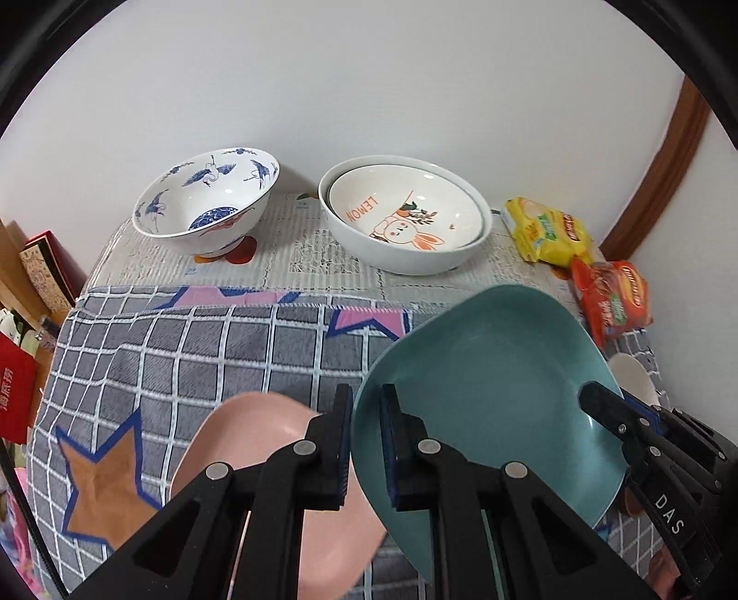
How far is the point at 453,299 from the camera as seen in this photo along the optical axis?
0.289 m

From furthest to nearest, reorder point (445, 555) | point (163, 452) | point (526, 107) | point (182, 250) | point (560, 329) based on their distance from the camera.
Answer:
point (526, 107)
point (182, 250)
point (163, 452)
point (560, 329)
point (445, 555)

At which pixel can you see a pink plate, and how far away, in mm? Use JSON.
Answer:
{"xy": [258, 443], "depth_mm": 188}

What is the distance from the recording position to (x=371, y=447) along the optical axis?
112 millimetres

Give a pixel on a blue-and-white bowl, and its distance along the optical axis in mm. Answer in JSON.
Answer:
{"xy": [208, 203], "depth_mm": 320}

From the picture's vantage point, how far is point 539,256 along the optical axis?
331 millimetres

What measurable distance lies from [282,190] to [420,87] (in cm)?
24.2

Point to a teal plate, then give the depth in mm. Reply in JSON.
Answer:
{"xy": [489, 388], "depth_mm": 138}

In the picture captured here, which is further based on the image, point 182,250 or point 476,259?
point 476,259

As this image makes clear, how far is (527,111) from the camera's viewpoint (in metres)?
0.270

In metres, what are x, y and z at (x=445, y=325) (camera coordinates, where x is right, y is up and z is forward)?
(0.039, -0.002, 0.135)

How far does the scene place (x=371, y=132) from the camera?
1.035 ft

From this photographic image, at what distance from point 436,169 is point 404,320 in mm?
225

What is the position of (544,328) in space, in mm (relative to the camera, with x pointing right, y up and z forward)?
(106, -5, 142)

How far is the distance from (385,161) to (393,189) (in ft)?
0.134

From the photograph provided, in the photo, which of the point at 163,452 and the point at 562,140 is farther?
the point at 562,140

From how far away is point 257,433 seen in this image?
18.9 cm

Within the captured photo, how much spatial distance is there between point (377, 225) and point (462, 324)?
22.9cm

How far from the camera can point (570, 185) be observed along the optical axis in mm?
366

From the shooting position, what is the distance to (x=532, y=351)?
14.5 centimetres
